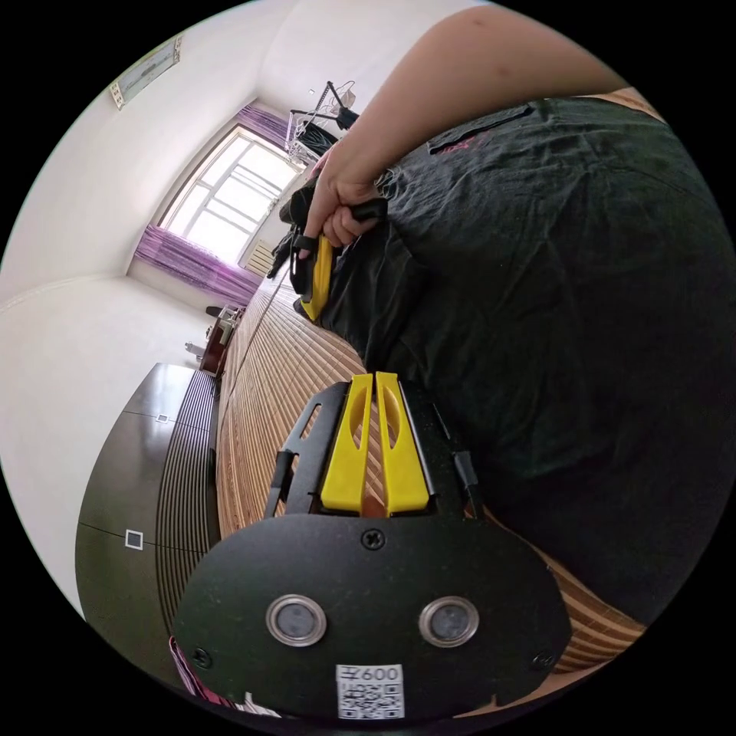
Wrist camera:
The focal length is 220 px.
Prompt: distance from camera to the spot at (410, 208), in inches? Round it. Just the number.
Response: 13

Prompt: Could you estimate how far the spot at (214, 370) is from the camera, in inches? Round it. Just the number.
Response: 95

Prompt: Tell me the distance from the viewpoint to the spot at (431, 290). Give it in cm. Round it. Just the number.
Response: 23

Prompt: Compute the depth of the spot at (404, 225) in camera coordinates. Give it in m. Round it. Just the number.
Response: 0.32

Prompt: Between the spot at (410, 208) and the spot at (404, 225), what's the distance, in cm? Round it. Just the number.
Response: 5

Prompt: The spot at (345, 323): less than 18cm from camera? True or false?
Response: False

